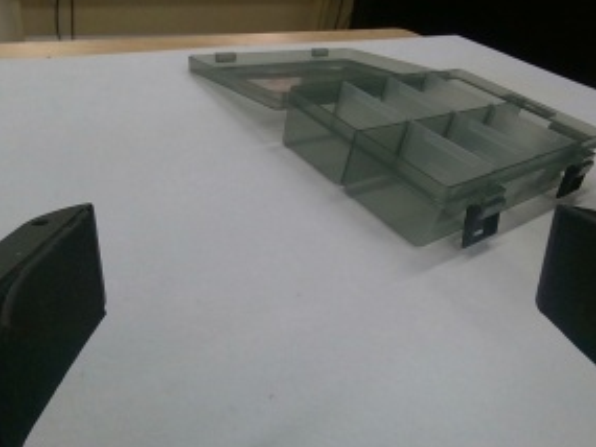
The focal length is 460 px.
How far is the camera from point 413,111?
1.110 feet

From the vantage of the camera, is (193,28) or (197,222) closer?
(197,222)

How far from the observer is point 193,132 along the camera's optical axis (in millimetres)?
308

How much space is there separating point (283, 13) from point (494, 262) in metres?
1.793

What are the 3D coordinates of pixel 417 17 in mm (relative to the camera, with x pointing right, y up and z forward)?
(374, 650, 1434)

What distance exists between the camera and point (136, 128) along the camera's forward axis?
29.9cm

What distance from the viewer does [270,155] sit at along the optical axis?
0.303 m

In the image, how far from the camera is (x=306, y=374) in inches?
6.84

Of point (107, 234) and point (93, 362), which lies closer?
point (93, 362)

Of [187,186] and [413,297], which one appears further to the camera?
[187,186]

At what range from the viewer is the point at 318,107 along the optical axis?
27.5 centimetres

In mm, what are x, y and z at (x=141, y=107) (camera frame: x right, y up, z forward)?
(-115, 85, 324)

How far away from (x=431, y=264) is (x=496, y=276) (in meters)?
0.035

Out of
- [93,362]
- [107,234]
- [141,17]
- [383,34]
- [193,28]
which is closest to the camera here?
[93,362]

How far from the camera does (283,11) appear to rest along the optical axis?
1810mm

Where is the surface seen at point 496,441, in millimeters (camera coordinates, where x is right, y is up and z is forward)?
(71, -78, 168)

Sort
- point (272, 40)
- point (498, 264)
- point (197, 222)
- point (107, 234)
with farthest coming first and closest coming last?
point (272, 40), point (498, 264), point (197, 222), point (107, 234)

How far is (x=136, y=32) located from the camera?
1.527 metres

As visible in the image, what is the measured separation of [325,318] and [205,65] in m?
0.276

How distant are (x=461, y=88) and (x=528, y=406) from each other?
0.829 ft

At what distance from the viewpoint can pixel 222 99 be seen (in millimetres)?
361

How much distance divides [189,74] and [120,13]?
130.6 centimetres

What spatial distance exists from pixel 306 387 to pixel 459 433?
57mm
